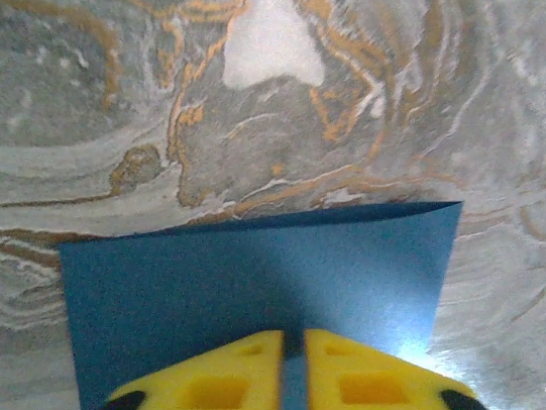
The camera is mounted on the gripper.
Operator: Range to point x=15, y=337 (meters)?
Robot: 0.070 meters.
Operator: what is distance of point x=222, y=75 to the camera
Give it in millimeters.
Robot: 72 millimeters.
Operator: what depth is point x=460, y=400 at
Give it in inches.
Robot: 2.4 inches.
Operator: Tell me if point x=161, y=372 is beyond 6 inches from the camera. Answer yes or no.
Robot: No.
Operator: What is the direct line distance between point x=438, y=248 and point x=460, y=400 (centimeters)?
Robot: 5.6 centimeters.
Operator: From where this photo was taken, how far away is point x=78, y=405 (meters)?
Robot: 0.079 meters.
